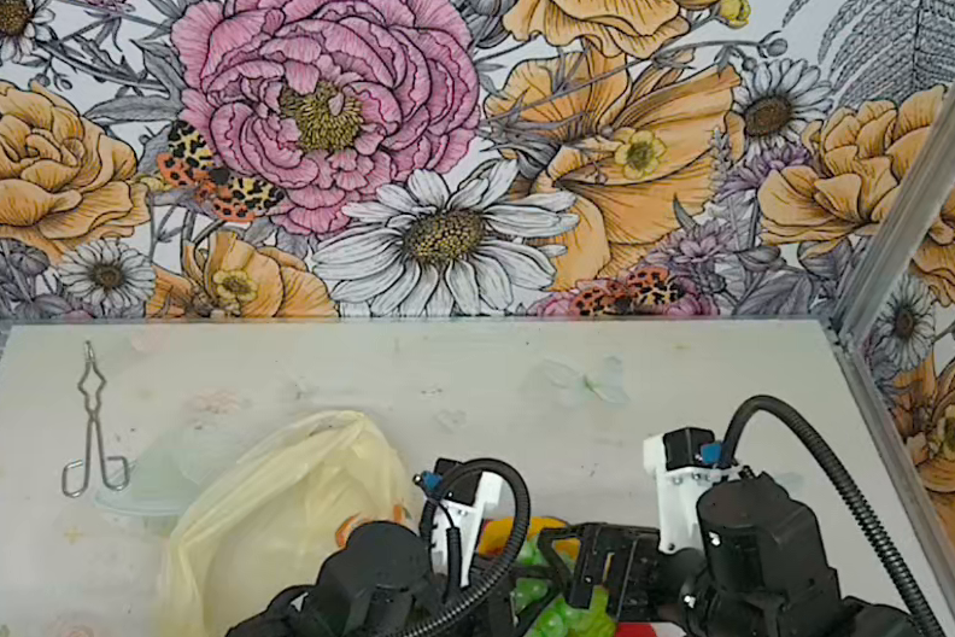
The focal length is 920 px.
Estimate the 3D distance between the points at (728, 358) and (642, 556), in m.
0.66
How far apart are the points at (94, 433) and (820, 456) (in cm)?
85.1
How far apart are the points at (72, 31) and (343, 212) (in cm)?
36.4
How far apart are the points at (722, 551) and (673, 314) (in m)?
0.77
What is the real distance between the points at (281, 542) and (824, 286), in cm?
81.2
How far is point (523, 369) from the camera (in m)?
1.20
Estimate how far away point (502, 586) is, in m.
0.67
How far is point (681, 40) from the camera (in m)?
0.98
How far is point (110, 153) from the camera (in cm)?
108.4
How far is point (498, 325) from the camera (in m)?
1.28
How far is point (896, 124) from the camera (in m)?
1.06
